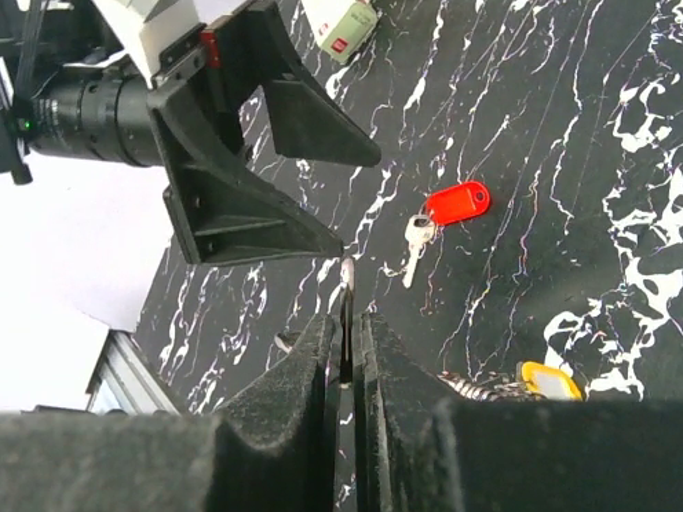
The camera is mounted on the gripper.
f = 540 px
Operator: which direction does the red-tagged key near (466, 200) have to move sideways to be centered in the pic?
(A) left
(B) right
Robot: (A)
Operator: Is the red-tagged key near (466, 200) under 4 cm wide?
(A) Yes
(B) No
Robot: (A)
